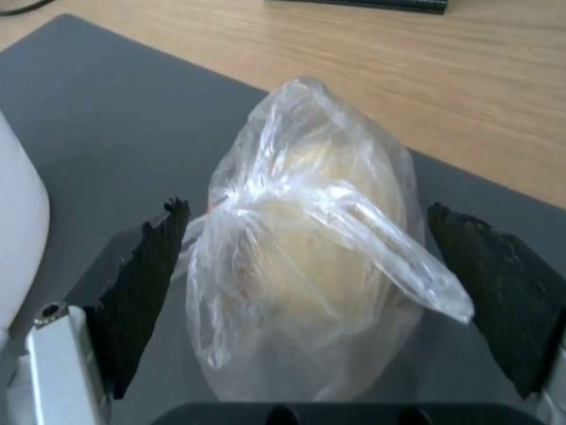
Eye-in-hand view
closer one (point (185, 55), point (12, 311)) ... point (12, 311)
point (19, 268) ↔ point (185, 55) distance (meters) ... 0.205
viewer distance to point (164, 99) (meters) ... 0.268
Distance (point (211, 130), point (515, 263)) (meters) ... 0.205
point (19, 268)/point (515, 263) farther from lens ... point (19, 268)
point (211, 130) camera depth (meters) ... 0.236
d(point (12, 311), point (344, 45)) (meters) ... 0.283
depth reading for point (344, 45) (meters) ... 0.273
